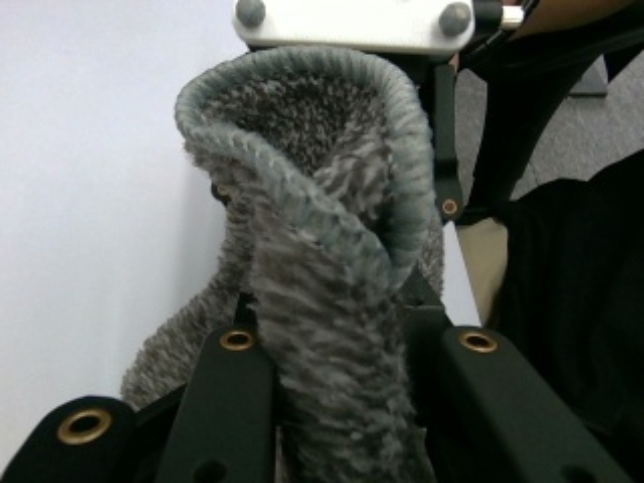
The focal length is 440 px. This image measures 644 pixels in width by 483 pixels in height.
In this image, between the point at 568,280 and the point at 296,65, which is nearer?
the point at 296,65

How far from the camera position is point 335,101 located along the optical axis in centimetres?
9.5

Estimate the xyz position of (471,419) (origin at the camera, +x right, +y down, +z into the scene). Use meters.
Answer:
(0.021, 0.025, 0.063)

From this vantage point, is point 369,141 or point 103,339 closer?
point 369,141

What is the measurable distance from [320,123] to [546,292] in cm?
32.3

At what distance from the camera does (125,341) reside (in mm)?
255

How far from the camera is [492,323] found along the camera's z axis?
1.246 feet

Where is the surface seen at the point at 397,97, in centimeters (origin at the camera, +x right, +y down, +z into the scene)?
(1.4, -2.7, 8.3)

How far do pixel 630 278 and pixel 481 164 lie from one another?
0.758ft

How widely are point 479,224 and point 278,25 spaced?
35.1 cm

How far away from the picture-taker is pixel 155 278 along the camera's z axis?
0.275 meters

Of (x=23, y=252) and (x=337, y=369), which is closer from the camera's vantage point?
(x=337, y=369)

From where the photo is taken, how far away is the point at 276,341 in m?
0.073

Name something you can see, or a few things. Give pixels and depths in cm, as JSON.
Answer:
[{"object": "cloth", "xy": [318, 202], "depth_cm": 7.1}]

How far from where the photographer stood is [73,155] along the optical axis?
31.5 cm

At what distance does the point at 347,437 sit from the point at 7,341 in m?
0.267

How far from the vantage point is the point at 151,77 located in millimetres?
356

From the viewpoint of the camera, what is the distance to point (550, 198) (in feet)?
1.498
